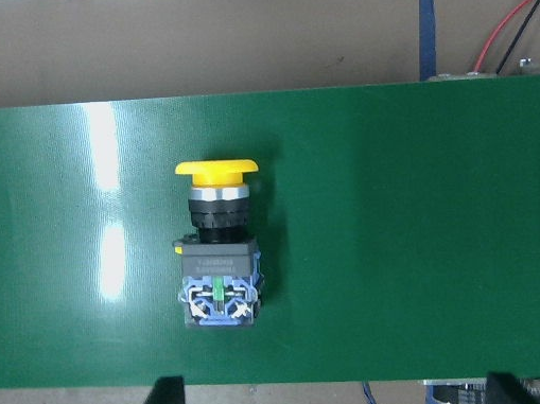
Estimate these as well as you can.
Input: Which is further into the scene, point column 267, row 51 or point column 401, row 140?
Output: Point column 267, row 51.
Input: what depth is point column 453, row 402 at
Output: 0.269 m.
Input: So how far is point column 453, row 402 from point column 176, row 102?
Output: 0.223 m.
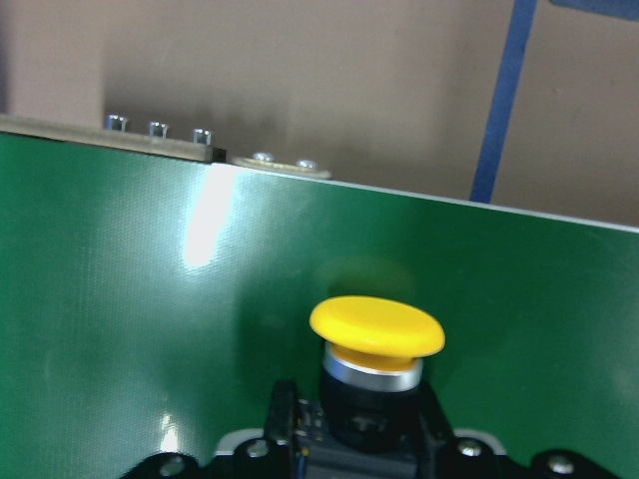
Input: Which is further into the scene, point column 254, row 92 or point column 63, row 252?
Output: Point column 254, row 92.
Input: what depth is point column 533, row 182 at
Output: 0.235 m.
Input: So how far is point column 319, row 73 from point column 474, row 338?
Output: 0.143 m.
